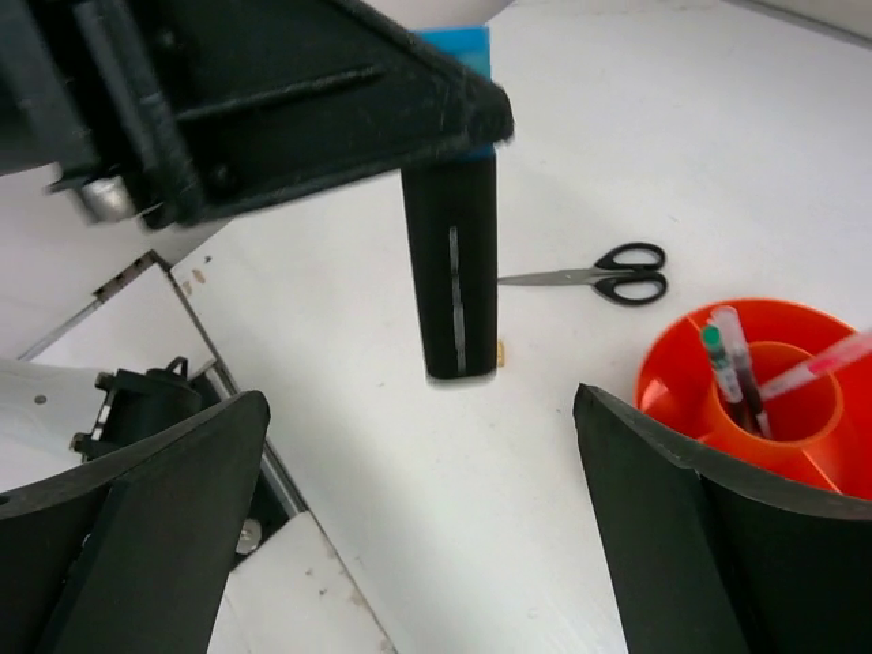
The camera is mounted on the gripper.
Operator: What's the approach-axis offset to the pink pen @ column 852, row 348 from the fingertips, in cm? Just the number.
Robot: 8.4
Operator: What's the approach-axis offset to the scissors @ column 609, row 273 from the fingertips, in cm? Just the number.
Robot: 27.0
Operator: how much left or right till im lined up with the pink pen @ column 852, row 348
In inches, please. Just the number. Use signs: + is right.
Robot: +8.5
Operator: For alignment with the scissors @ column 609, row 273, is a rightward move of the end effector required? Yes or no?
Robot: Yes.
